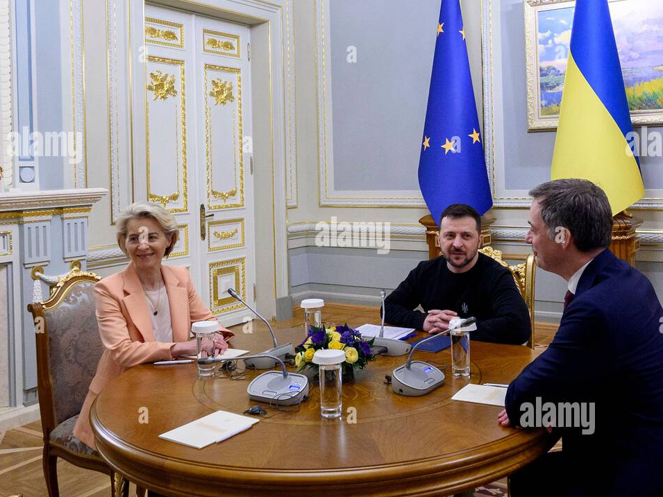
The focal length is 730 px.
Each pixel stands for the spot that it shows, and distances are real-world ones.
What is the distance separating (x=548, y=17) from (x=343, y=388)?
4015mm

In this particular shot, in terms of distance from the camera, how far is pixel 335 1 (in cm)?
616

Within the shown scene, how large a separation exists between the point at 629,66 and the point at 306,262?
10.2ft

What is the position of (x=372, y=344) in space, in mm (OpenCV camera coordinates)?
(127, 298, 2240)

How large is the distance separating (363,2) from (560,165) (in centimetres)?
235

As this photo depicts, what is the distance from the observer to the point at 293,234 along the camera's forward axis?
20.8ft

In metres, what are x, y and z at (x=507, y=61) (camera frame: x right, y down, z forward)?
(1.29, -1.37, 5.33)

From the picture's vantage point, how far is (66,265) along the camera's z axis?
4103mm

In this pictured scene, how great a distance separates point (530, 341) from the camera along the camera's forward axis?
111 inches

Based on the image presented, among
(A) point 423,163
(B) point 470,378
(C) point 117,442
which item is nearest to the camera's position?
(C) point 117,442

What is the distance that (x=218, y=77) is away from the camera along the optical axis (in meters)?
5.79

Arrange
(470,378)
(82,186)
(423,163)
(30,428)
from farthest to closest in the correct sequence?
(423,163) → (82,186) → (30,428) → (470,378)

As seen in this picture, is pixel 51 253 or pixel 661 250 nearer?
pixel 51 253

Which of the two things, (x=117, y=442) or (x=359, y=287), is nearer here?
(x=117, y=442)

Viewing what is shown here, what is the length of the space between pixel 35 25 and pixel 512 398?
3.67 metres

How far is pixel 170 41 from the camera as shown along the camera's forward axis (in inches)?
210

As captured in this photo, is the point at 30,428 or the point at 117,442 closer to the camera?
the point at 117,442

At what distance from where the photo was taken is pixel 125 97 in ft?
15.9

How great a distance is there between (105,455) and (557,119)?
14.0 ft

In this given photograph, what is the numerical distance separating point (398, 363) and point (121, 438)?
865 mm

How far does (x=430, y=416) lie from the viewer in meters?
1.66

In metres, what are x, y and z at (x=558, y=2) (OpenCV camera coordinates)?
(1.57, -1.70, 5.03)

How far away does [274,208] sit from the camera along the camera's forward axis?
20.1ft
